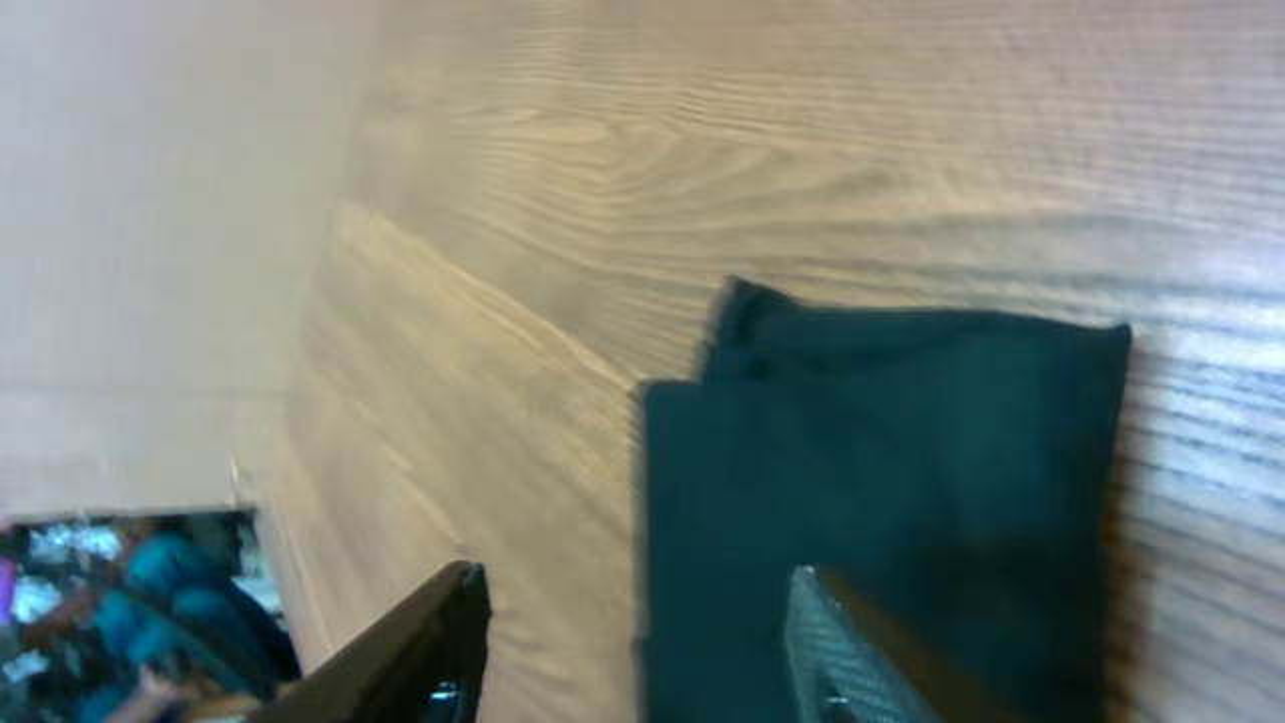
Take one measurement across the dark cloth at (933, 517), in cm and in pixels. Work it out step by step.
Physical size ~ 16.5 cm
Edges: (648, 498), (1099, 529)
Size in the image = sqrt((1099 - 648)**2 + (529 - 498)**2) = 452 px
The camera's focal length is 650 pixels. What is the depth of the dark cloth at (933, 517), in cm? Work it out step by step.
Depth = focal length * physical size / size in the image = 650 * 16.5 / 452 = 23.7 cm
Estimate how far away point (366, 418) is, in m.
0.587
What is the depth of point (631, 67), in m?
0.380
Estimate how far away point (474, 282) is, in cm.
47.8
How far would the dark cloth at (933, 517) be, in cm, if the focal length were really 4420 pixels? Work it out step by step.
Depth = focal length * physical size / size in the image = 4420 * 16.5 / 452 = 161.3 cm
